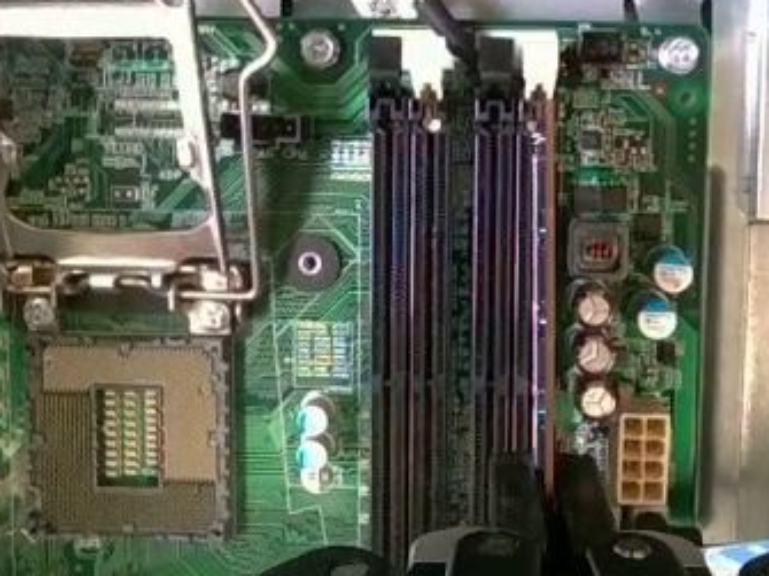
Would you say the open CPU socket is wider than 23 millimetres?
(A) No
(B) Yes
(B)
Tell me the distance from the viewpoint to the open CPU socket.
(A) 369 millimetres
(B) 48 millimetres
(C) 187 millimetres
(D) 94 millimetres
(C)
